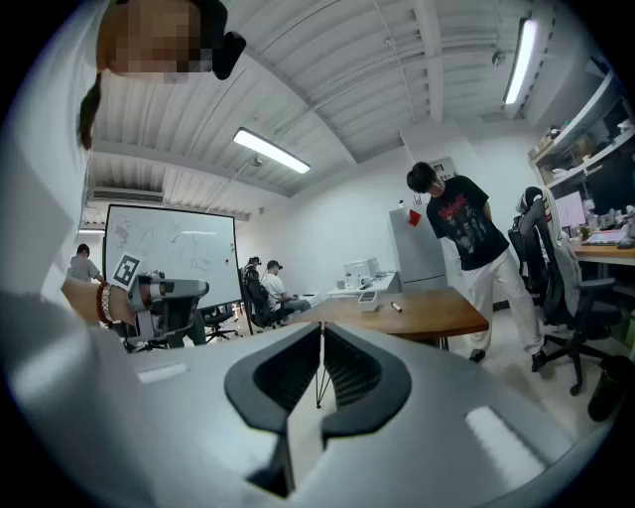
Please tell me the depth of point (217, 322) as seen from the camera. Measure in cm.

215.3 centimetres from the camera.

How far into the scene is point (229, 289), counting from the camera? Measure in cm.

Point (229, 289) sits about 133.7 centimetres away.

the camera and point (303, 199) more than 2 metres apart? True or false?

True

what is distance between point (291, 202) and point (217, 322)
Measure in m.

Somewhere around 2.923 metres.

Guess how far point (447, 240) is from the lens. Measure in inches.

Somewhere near 62.6 inches.

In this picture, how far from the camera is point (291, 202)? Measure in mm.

It's roughly 3433 millimetres from the lens.

